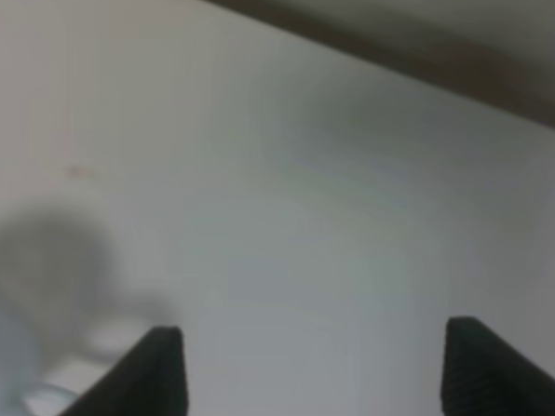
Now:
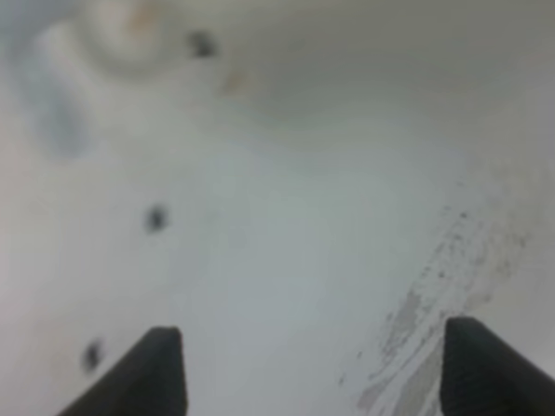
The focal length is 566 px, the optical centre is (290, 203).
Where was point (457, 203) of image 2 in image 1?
out of view
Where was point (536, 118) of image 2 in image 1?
[412, 414]
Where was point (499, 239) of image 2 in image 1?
out of view
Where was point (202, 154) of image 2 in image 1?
out of view
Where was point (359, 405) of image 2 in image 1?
out of view
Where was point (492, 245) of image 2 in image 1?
out of view
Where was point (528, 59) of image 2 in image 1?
[390, 368]
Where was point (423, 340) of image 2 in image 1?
out of view
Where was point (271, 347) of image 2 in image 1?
out of view
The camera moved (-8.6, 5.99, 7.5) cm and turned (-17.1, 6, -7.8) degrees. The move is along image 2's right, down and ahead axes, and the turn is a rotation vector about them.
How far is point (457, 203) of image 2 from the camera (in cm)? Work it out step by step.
Match in image 1: out of view, so can't triangulate
Depth ≈ 25.3 cm
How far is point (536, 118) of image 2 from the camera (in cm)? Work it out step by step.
Match in image 1: (412, 414)
Lens distortion: small
Corrected for the turn = (412, 414) rotated by (17.1, -6, 7.8) degrees = (329, 244)
Parallax in x = 329 − 536 = -207 px
Pixels from centre = 329 − 290 = 39 px
Depth = (focal length × move right − pixels from centre × move ahead) ÷ parallax = (566 × (-8.6) − 39 × 7.5) ÷ (-207) = (-4867.6 − 292.5) ÷ (-207) = -5160.1 ÷ (-207) = 24.9 cm
